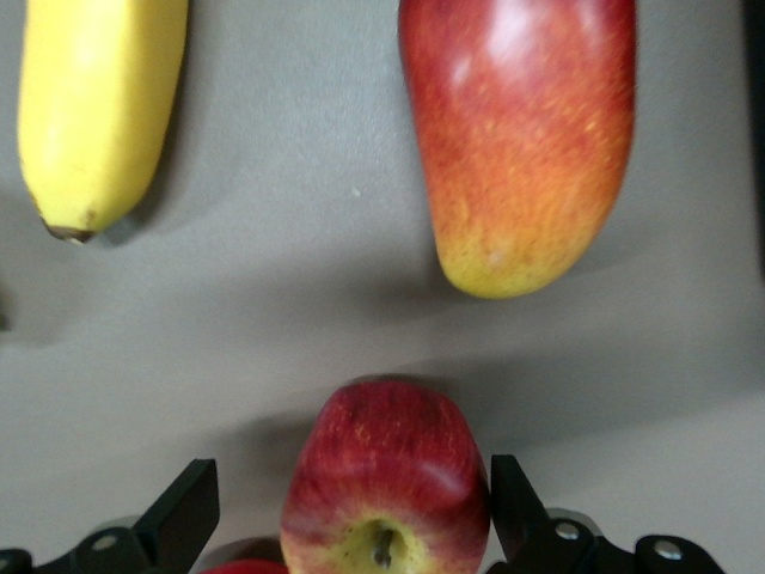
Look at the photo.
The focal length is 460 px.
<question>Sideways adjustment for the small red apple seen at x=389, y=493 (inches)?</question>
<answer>Right: 0.4 in.</answer>
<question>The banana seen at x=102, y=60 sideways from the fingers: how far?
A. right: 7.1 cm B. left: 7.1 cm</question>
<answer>B</answer>
